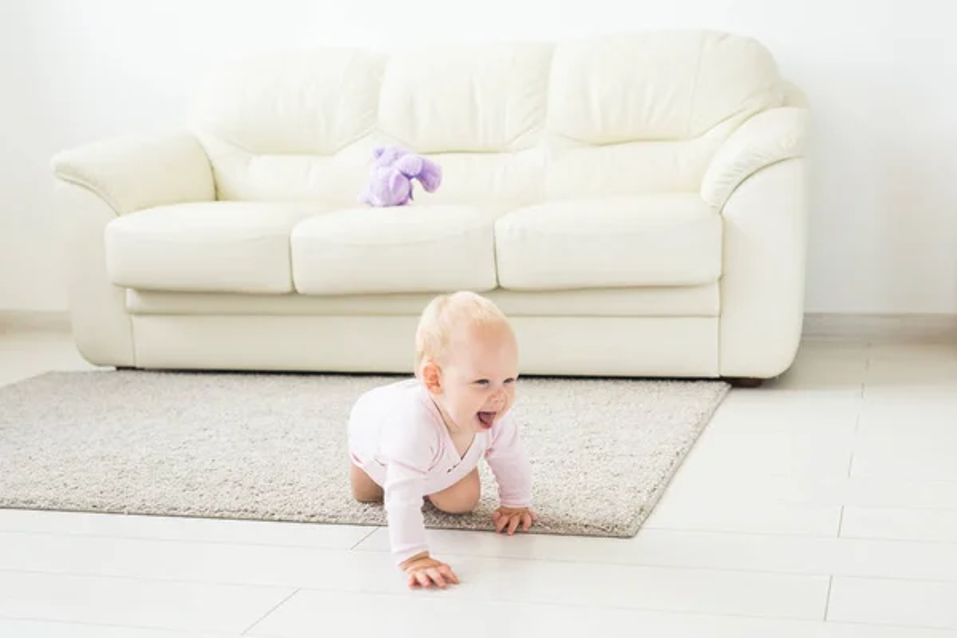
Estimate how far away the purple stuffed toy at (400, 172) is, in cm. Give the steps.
Endpoints: (367, 178), (442, 178)
Physical size ≈ 20.6 cm
Size in pixels = 442 − 367 = 75 px
Focal length ≈ 1410 px
Distance from the camera = focal length × physical size / size in pixels = 1410 × 20.6 / 75 = 387.3 cm
